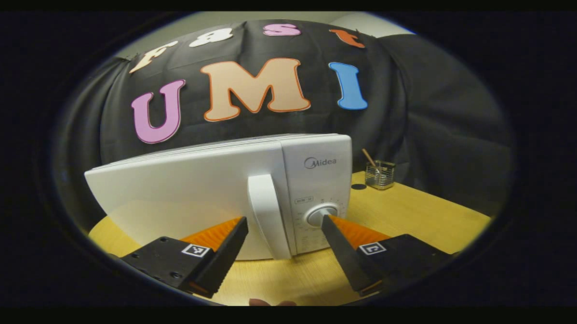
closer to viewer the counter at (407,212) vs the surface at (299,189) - The surface at (299,189)
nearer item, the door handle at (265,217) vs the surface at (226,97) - The door handle at (265,217)
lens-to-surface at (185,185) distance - 13.3cm
